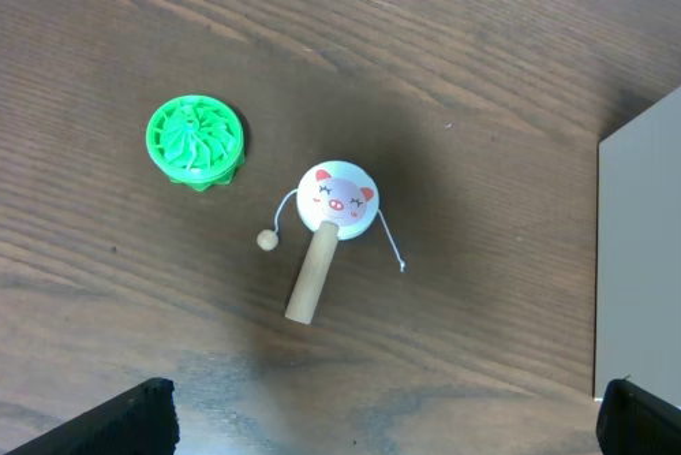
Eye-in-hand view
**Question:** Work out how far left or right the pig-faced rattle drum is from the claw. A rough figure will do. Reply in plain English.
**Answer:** Maybe 3 cm left.

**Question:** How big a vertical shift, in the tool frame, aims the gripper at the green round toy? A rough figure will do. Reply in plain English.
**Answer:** Shift 2 cm up to line up.

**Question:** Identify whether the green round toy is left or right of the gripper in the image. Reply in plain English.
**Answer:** The answer is left.

